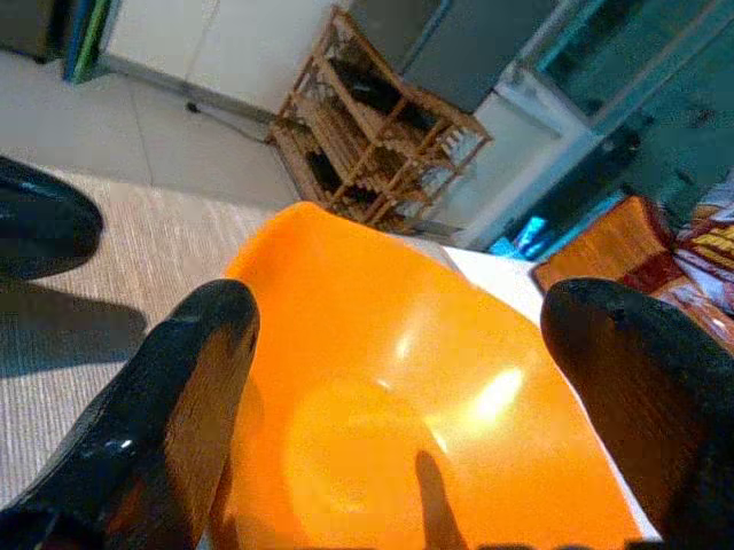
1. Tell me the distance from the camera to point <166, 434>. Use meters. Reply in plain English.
The estimated depth of point <166, 434> from the camera is 0.060 m.
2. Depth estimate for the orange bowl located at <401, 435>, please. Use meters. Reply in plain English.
The distance between the camera and the orange bowl located at <401, 435> comes out to 0.212 m.
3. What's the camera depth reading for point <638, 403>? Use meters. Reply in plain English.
The range from the camera to point <638, 403> is 0.075 m.
